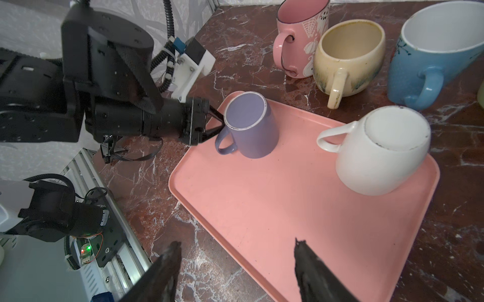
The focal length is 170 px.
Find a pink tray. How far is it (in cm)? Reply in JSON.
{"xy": [261, 214], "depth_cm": 28.4}
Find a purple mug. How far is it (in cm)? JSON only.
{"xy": [249, 125], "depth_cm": 26.4}
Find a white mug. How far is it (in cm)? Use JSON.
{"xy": [379, 156], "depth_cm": 17.4}
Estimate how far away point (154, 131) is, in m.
0.237
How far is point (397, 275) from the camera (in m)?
0.193
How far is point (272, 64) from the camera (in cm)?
42.7
